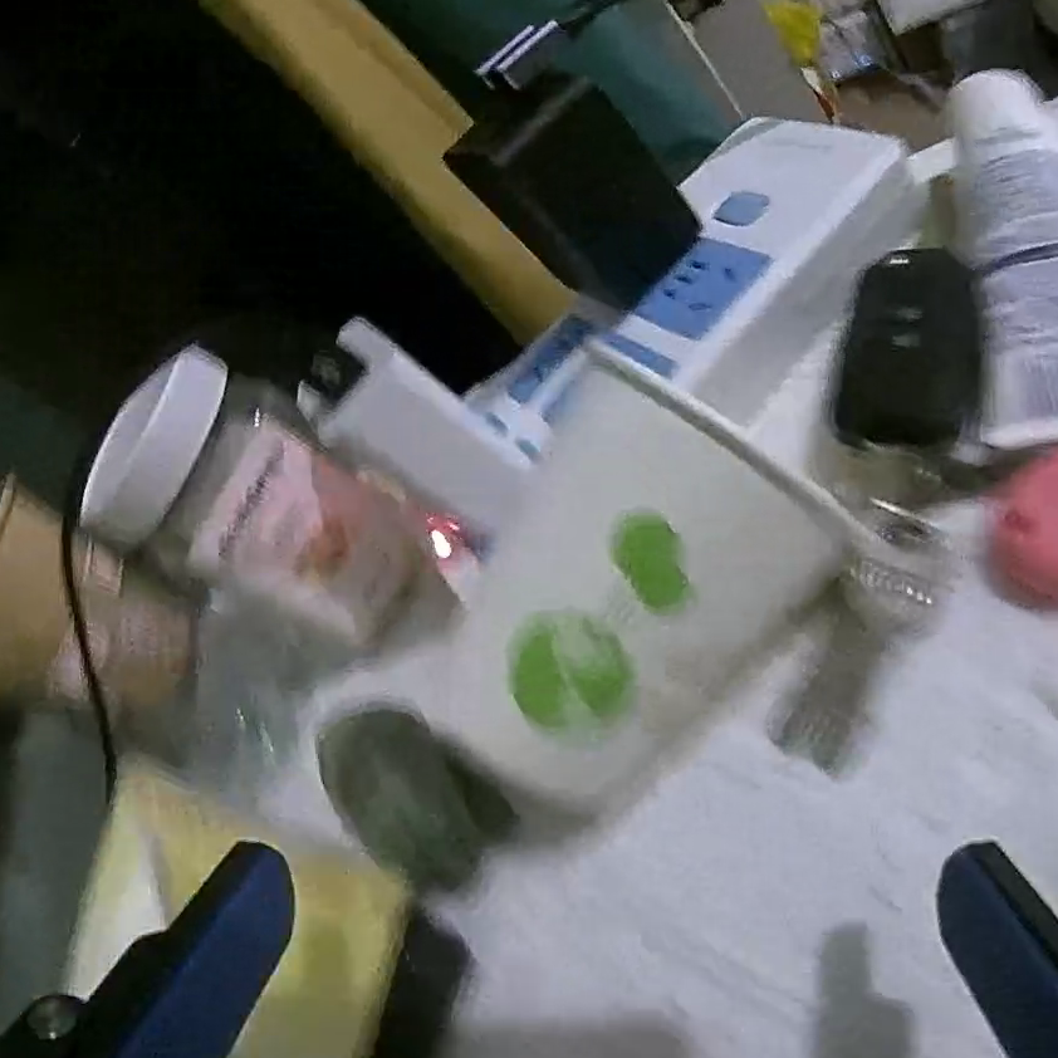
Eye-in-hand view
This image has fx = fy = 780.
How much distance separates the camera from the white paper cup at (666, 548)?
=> 15.4 centimetres.
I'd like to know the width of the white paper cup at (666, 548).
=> 6.0 centimetres.
